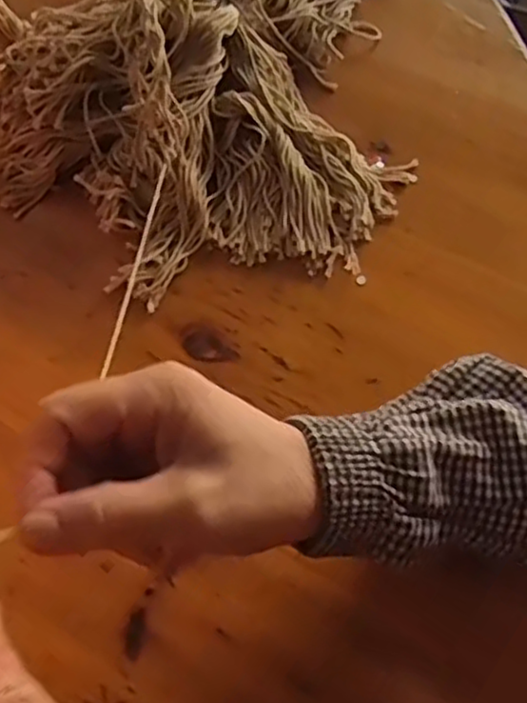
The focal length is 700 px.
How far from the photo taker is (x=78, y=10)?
0.433 metres

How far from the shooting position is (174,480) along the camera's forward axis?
0.779 feet

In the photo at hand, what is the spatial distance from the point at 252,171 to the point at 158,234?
0.228 feet

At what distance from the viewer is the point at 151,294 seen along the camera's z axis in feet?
1.320

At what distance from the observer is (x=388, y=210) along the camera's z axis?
16.84 inches

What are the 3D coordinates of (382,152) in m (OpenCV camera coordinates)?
(0.079, -0.130, 0.451)

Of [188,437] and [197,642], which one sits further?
[197,642]

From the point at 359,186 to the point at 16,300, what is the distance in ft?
0.698

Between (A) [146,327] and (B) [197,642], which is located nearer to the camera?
(B) [197,642]

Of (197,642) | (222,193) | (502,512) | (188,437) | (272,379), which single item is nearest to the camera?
(188,437)

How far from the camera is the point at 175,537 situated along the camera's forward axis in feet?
0.775

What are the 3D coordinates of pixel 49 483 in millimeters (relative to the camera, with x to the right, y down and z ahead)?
(-72, 44, 243)

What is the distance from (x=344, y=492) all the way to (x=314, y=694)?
4.80 inches

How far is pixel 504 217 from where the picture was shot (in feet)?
1.423

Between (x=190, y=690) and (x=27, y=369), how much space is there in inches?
7.14

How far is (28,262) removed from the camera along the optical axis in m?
0.416

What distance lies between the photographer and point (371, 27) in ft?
1.608

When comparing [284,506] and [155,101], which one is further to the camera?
[155,101]

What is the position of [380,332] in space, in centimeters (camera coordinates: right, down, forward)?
(6.7, -1.1, 39.4)

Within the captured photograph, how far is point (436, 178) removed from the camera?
17.49 inches

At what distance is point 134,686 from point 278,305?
0.204m

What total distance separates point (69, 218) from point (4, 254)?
0.043 m

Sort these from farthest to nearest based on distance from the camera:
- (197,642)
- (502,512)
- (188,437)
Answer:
1. (197,642)
2. (502,512)
3. (188,437)
